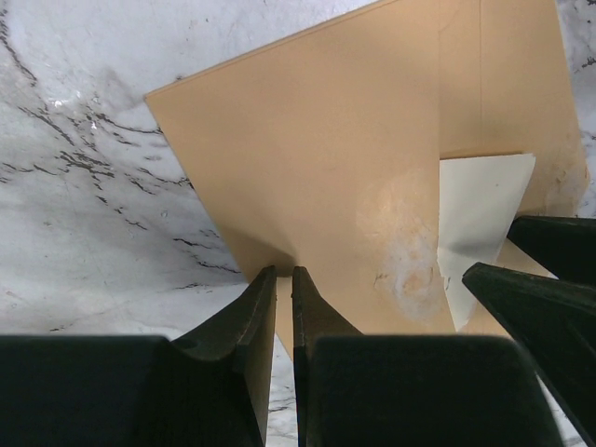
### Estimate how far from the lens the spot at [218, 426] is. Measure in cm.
6 cm

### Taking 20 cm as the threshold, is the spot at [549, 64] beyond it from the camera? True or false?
false

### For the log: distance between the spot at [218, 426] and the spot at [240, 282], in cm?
9 cm

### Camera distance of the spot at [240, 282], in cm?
15 cm

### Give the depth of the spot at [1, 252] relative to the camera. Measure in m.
0.12 m

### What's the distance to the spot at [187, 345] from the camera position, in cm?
7 cm

